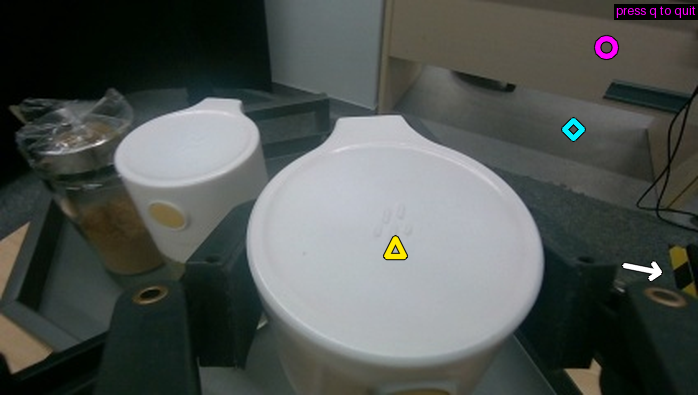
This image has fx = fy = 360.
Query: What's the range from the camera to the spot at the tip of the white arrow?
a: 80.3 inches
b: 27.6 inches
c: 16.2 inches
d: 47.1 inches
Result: d: 47.1 inches
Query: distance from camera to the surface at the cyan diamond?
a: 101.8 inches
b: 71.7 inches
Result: b: 71.7 inches
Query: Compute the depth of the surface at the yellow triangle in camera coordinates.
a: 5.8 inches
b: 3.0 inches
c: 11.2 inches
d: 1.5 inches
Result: b: 3.0 inches
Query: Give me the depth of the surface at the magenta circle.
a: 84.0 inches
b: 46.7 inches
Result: b: 46.7 inches
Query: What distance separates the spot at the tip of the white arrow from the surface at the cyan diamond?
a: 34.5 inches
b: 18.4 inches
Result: a: 34.5 inches
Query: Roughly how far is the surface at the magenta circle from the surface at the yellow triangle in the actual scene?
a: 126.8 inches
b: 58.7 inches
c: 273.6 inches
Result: b: 58.7 inches
